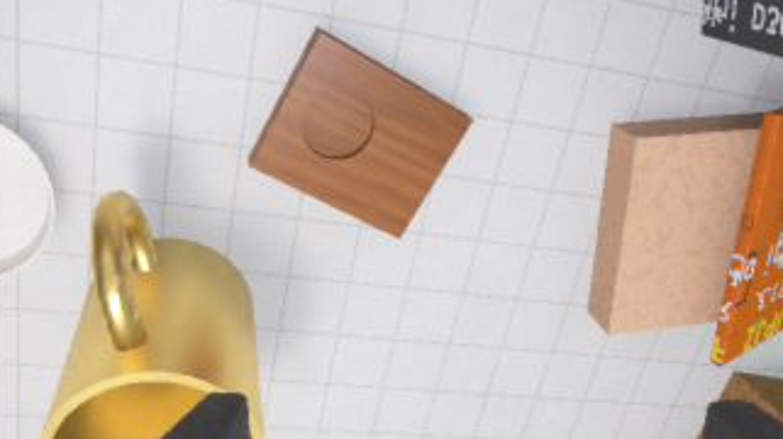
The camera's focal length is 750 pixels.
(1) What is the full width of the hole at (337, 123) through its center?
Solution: 2.7cm
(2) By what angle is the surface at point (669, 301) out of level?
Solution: 0°
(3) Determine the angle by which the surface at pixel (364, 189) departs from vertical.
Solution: 90°
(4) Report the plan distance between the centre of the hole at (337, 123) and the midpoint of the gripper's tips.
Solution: 1.0cm
